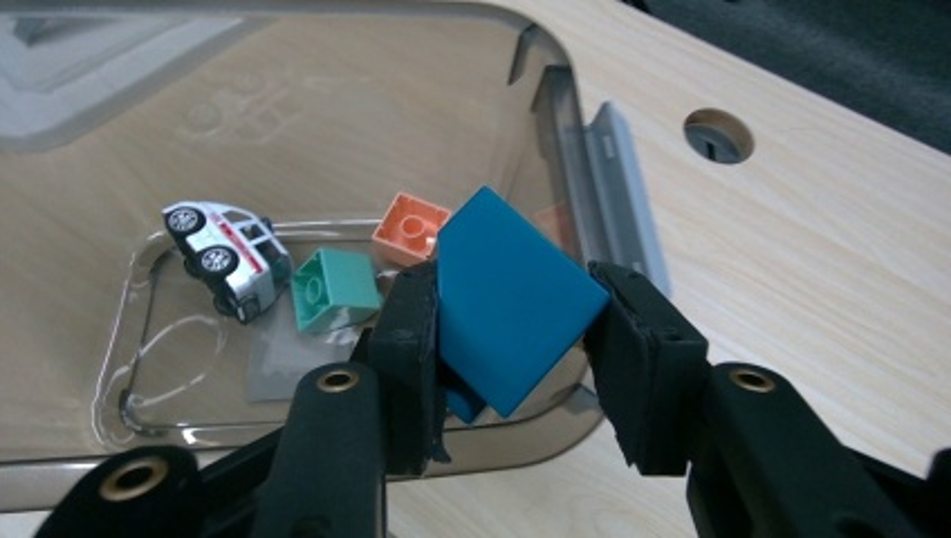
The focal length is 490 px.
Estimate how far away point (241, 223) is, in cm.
23.6
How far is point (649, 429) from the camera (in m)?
0.074
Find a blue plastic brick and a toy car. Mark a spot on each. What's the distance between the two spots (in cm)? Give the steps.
Blue plastic brick: at (523, 301), depth ≈ 8.9 cm
Toy car: at (236, 254), depth ≈ 22.3 cm
Gap in the image plane ≈ 11.9 cm
Depth gap = 22.3 − 8.9 = 13.4 cm
Distance = √(gap in the image plane² + depth gap²) = √(11.9² + 13.4²) = 17.9 cm
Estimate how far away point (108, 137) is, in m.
0.249
